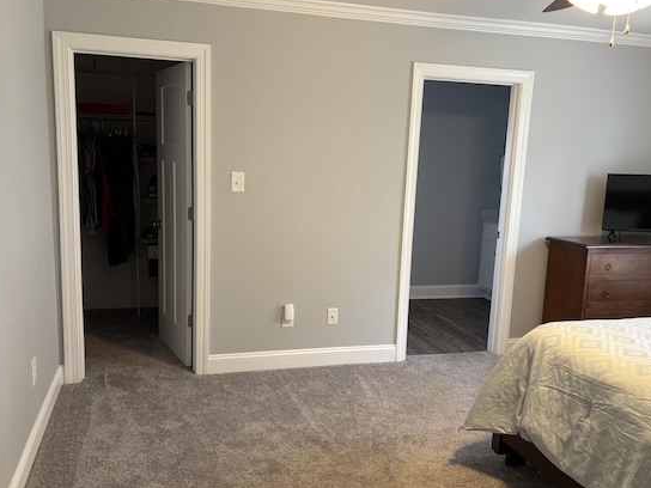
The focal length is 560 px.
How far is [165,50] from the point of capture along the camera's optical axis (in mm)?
3244

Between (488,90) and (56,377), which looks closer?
(56,377)

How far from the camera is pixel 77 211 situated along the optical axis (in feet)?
10.7

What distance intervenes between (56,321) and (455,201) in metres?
3.93

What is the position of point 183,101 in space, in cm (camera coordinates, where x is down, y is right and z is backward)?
(-88, -87, -344)

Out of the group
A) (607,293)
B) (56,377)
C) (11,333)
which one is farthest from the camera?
(607,293)

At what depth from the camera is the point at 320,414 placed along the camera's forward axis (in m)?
3.12

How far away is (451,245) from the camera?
5.84 m

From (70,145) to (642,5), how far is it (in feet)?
9.34

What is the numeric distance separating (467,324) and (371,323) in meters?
1.41

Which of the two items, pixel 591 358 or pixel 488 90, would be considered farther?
pixel 488 90

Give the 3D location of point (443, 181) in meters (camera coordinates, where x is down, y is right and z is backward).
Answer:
(-0.63, 1.18, -5.69)

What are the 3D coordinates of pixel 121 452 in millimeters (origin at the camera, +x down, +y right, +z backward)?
(990, -968, -2631)

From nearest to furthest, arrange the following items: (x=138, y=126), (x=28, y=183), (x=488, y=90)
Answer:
(x=28, y=183), (x=138, y=126), (x=488, y=90)

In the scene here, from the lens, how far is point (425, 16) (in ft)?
11.8

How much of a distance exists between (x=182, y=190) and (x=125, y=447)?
1610mm

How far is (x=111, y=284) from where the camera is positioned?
4.98 metres

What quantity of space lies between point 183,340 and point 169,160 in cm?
121

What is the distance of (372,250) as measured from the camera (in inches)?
151

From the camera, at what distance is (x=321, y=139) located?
360 cm

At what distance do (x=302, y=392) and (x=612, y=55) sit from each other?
320cm

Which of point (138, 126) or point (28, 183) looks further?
point (138, 126)

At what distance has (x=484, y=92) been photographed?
5640mm
